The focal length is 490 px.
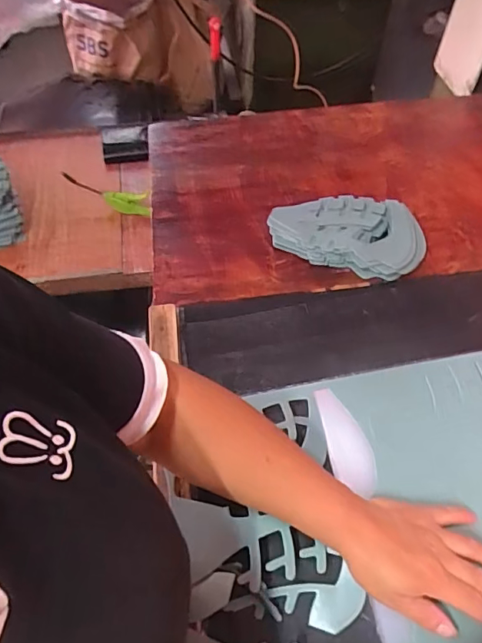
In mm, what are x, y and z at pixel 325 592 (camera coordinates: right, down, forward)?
(75, 239, 434)

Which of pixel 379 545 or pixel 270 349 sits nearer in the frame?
pixel 379 545

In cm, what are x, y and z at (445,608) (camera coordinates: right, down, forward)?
(16.7, 23.4, 40.2)

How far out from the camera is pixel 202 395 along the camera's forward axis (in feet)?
1.281

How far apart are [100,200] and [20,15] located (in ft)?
1.128

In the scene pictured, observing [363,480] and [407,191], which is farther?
[407,191]

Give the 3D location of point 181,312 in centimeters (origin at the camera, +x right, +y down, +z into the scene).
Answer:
(-7.6, -1.2, 61.8)

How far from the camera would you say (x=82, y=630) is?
0.704 feet

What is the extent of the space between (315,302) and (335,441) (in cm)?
19.3

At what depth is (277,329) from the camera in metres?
0.603

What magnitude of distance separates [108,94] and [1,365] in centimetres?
225.8

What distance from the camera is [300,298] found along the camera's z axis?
0.639 m

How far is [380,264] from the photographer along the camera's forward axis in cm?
64.1

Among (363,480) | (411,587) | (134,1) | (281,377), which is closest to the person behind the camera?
(411,587)

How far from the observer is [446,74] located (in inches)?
38.52

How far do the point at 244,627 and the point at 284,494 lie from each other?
0.133 metres

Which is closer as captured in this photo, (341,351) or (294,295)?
(341,351)

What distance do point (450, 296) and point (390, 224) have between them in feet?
0.449

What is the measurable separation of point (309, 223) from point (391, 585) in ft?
1.477

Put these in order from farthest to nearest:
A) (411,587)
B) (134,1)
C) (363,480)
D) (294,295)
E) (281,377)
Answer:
(134,1), (294,295), (281,377), (363,480), (411,587)

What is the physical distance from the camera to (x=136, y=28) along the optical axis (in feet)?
7.045

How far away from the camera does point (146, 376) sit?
36.1 cm

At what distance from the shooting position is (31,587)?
0.202 metres
